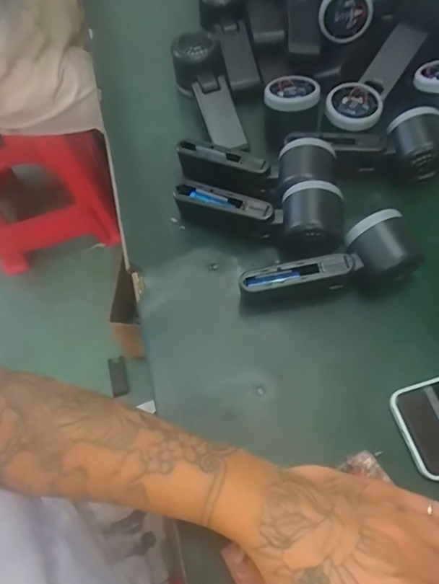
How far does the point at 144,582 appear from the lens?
19.72 inches

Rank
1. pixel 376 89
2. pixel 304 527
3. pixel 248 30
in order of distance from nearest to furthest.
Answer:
pixel 304 527
pixel 376 89
pixel 248 30

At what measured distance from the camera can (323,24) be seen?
51.3 cm

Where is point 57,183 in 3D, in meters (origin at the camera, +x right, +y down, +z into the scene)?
(-0.396, -0.265, 1.072)

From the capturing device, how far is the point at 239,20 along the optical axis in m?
0.551

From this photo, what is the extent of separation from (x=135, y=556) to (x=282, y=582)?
30.7 cm

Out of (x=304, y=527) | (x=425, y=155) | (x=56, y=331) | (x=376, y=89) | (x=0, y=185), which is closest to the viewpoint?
(x=304, y=527)

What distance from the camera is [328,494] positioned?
0.281 m

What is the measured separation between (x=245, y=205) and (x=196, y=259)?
0.077m

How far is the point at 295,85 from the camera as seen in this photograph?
0.474 meters

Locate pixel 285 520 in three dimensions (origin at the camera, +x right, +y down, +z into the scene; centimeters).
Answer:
(4.0, 13.9, 26.7)

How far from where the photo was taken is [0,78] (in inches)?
32.65

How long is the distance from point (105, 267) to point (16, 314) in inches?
12.77

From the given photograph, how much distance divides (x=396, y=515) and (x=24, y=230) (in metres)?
1.145

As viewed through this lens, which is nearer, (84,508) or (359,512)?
(359,512)

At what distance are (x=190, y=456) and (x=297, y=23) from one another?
1.634 ft

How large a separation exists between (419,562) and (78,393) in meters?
0.242

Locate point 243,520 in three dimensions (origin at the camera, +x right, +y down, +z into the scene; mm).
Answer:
(15, 142, 273)

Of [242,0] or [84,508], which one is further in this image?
[242,0]

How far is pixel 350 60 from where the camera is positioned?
507 millimetres

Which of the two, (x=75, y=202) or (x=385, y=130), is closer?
(x=385, y=130)

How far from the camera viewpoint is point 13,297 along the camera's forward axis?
1.318 m

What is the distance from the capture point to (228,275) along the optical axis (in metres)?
0.441
